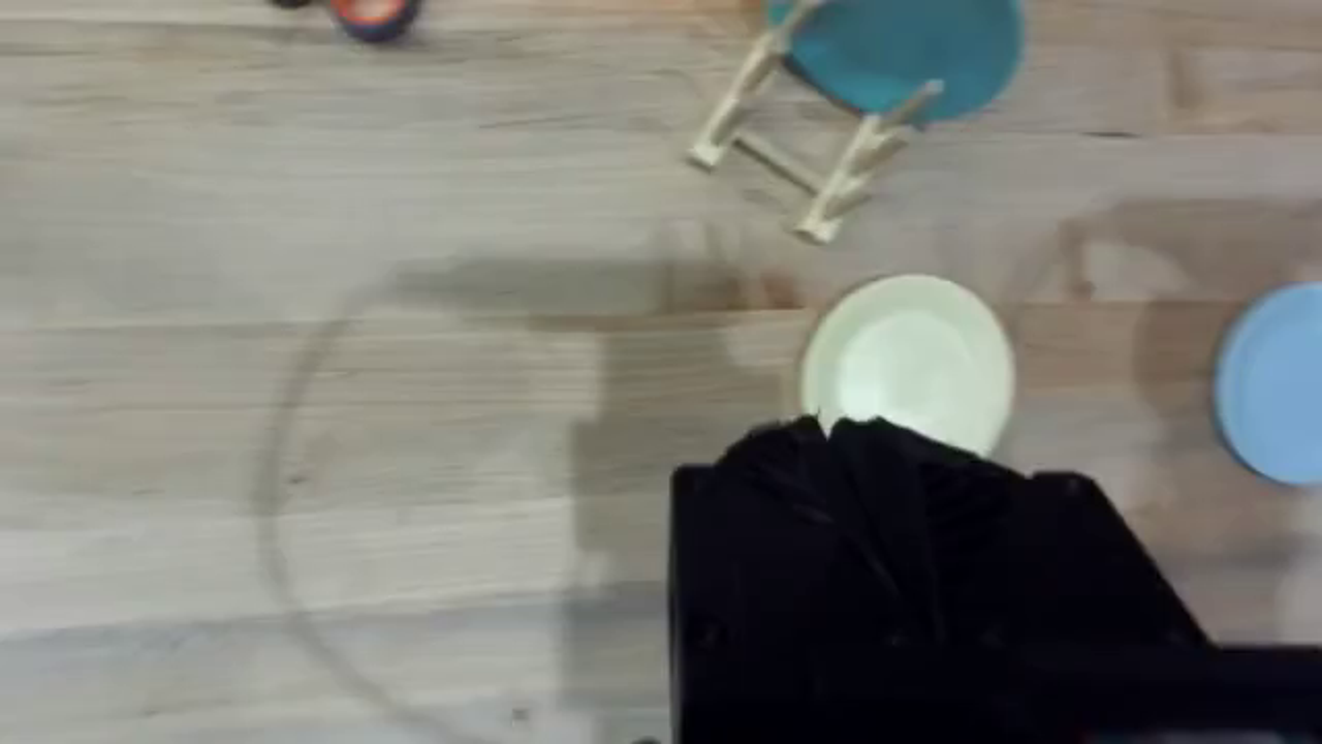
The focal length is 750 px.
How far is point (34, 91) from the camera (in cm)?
34.2
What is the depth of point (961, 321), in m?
0.398
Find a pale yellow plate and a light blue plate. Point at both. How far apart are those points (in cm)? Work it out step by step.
Pale yellow plate: pixel (907, 366), depth ≈ 39.7 cm
Light blue plate: pixel (1277, 387), depth ≈ 42.2 cm
Gap across the image ≈ 21.6 cm
Depth gap = 42.2 - 39.7 = 2.5 cm
Total distance = √(gap across the image² + depth gap²) = √(21.6² + 2.5²) = 21.7 cm
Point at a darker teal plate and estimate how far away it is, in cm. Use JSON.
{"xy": [905, 48], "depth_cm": 33.2}
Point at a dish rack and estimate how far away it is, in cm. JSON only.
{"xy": [843, 191], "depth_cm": 37.7}
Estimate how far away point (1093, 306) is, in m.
0.411
